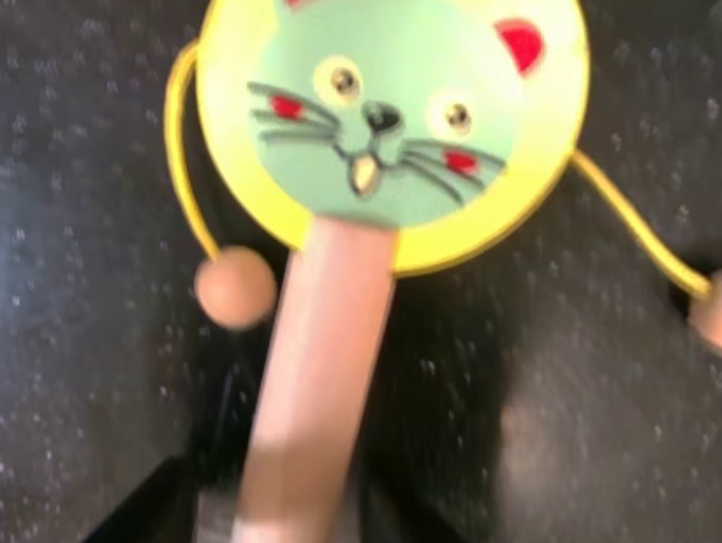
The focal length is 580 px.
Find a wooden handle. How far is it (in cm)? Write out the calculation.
Position in the image: (340, 274)
Edge pixels: (259, 404), (357, 426)
Size in pixels = sqrt((357 - 259)**2 + (426 - 404)**2) = 100 px
True size ~ 1.4 cm
Distance from the camera = focal length * true size / size in pixels = 580 * 1.4 / 100 = 8.1 cm
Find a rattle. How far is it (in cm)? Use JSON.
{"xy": [390, 76], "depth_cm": 7.1}
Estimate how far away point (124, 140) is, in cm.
9.0
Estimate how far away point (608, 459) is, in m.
0.10
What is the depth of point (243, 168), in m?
0.08
